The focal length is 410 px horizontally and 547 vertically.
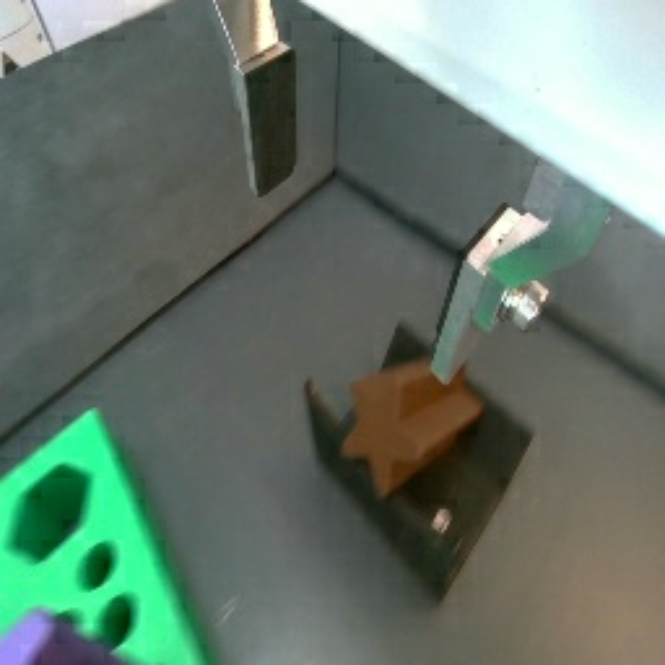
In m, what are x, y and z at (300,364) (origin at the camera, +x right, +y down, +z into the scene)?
(-0.023, 0.020, 0.376)

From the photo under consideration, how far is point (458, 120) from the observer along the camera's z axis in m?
0.427

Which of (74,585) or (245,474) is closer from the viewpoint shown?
(74,585)

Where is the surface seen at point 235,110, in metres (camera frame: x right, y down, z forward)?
(-0.101, -0.191, 0.459)

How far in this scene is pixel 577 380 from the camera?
34.1cm

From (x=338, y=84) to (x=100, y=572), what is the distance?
18.52 inches

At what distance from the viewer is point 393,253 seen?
44.3 cm

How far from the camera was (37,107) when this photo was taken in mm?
376

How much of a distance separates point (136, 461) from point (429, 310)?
28.4 cm

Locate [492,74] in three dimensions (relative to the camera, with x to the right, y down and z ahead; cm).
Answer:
(3.0, -3.5, 7.3)

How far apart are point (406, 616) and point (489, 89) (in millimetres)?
257

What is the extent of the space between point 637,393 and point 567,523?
116 mm

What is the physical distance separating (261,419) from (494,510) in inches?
7.53

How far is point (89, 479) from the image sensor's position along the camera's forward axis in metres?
0.294

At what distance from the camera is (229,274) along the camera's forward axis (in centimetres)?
44.9

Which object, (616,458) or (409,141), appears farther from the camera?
(409,141)

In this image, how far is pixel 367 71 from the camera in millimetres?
493

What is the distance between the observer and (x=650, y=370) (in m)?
0.330

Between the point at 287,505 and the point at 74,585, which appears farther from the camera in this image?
the point at 287,505

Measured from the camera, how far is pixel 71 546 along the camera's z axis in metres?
0.254

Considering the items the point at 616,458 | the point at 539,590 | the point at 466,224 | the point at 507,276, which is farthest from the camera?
the point at 466,224

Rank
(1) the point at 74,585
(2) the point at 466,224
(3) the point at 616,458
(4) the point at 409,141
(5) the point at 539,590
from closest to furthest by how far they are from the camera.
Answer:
(1) the point at 74,585 < (5) the point at 539,590 < (3) the point at 616,458 < (2) the point at 466,224 < (4) the point at 409,141

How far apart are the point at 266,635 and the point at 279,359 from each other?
17.5 centimetres
